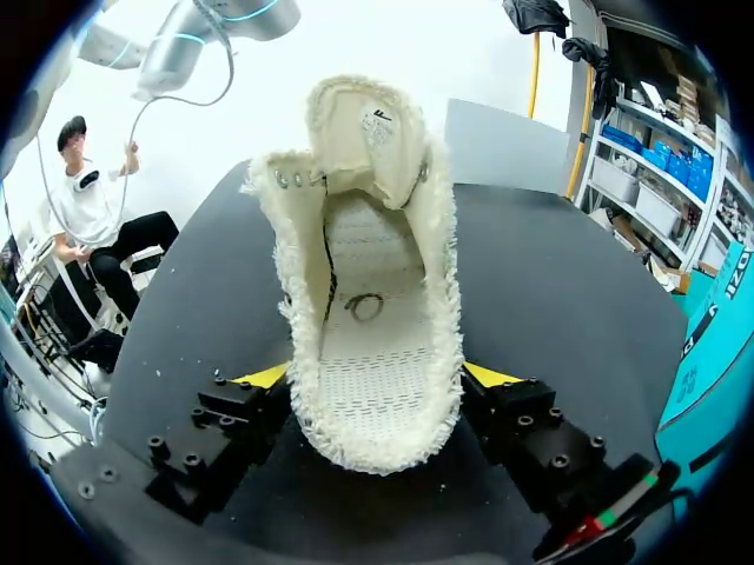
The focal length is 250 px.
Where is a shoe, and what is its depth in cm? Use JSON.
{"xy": [389, 247], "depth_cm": 18.0}
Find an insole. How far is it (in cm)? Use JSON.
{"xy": [375, 346], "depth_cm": 12.9}
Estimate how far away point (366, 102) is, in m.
0.124
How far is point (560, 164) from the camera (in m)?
0.363
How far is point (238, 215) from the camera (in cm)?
27.4
